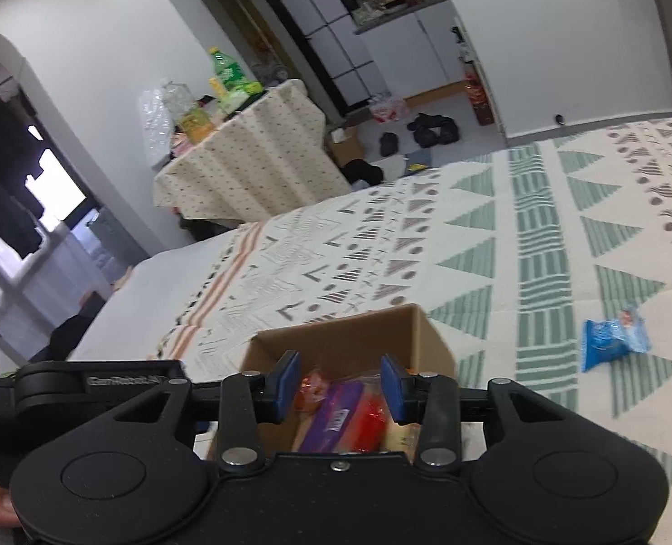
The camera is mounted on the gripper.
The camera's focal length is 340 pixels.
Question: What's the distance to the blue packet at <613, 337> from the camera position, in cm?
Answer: about 18.1 centimetres

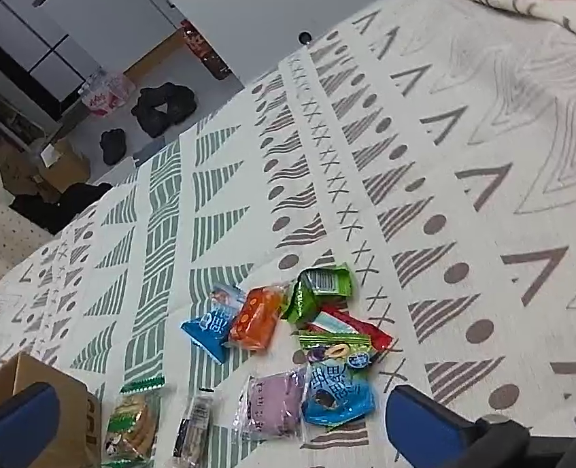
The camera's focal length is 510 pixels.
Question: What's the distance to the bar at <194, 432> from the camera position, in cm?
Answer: about 33.5 centimetres

